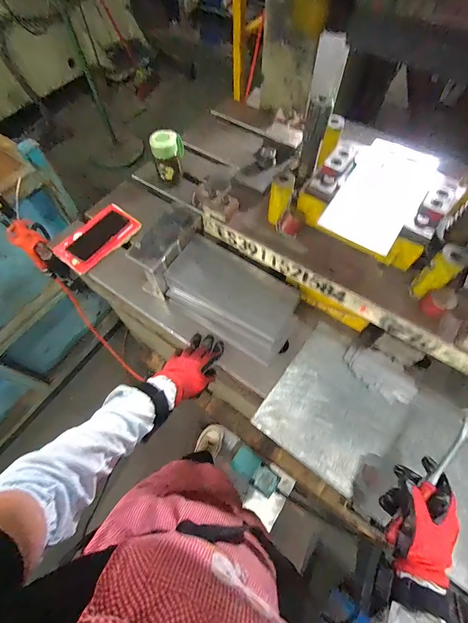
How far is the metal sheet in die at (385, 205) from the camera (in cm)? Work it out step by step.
Edges: (408, 147), (355, 245)
Physical size ≈ 19.7 cm
Size in the image = sqrt((408 - 355)^2 + (245 - 147)^2) = 111 px
Focal length ≈ 300 px
Distance = focal length * physical size / size in the image = 300 * 19.7 / 111 = 53.2 cm
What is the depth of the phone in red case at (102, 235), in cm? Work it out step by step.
Edges: (65, 264), (129, 214)
Physical size ≈ 20.3 cm
Size in the image = sqrt((129 - 65)^2 + (264 - 214)^2) = 81 px
Distance = focal length * physical size / size in the image = 300 * 20.3 / 81 = 75.2 cm
